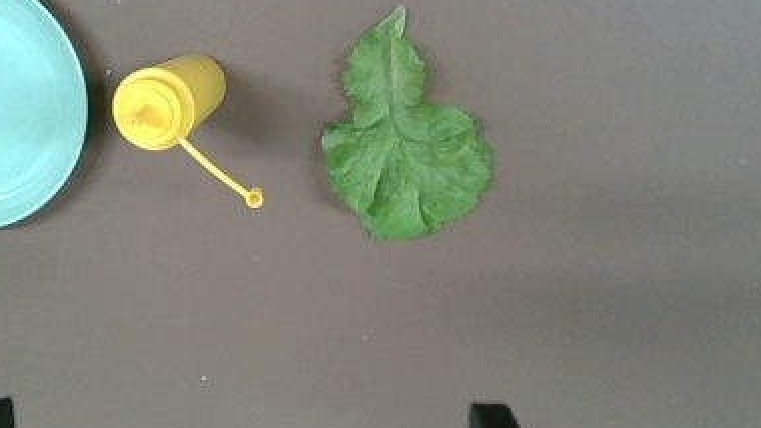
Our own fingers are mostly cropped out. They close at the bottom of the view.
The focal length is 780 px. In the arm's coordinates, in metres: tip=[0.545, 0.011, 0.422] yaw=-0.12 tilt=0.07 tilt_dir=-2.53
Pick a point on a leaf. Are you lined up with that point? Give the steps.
Leaf: at (408, 165)
Going straight down, the gripper lands at: (310, 126)
Gap right in the image ~ 0.073 m
Gap up in the image ~ -0.027 m
Image right, in the arm's axes = (cos(yaw), sin(yaw)) = (cos(-0.12), sin(-0.12)) = (0.993, -0.120)
Image up, in the arm's axes = (-sin(yaw), cos(yaw)) = (0.120, 0.993)
Move = gap right * image right + gap up * image up = 0.073 * (0.993, -0.120) + (-0.027) * (0.120, 0.993) = (0.069, -0.036) m
New position = tip + move = (0.545, 0.011) + (0.069, -0.036) = (0.614, -0.025) m
Distance to move = sqrt(0.069**2 + (-0.036)**2) = 0.078 m
Lined up (within 0.02 m)? 0.078 >= 0.02, so no
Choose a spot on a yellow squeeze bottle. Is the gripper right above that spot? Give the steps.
Yellow squeeze bottle: at (168, 97)
Going straight down, the gripper lands at: (310, 126)
Gap right in the image ~ -0.073 m
Gap up in the image ~ 0.040 m
Image right, in the arm's axes = (cos(yaw), sin(yaw)) = (cos(-0.12), sin(-0.12)) = (0.993, -0.120)
Image up, in the arm's axes = (-sin(yaw), cos(yaw)) = (0.120, 0.993)
Move = gap right * image right + gap up * image up = -0.073 * (0.993, -0.120) + 0.040 * (0.120, 0.993) = (-0.068, 0.048) m
New position = tip + move = (0.545, 0.011) + (-0.068, 0.048) = (0.477, 0.059) m
Distance to move = sqrt((-0.068)**2 + 0.048**2) = 0.083 m
Lined up (within 0.02 m)? 0.083 >= 0.02, so no
